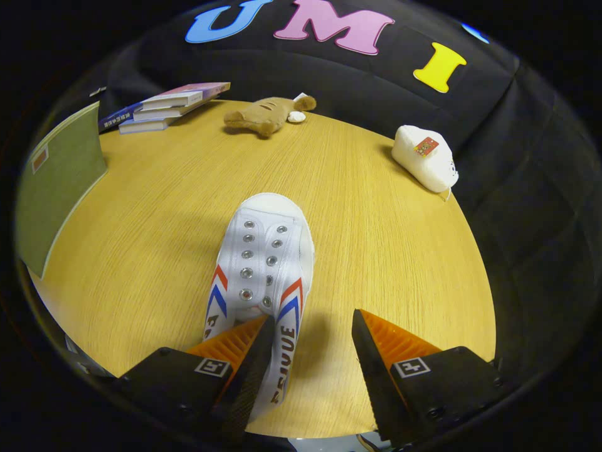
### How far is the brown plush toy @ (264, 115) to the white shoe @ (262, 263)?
14.0 in

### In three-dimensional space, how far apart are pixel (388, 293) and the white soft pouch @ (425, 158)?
12.5 in

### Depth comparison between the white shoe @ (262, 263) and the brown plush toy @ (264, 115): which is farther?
The brown plush toy

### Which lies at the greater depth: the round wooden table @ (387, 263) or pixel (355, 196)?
Pixel (355, 196)

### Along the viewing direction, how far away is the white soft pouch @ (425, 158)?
13.4 in

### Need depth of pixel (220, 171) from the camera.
11.4 in

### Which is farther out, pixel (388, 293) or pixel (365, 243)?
Pixel (365, 243)

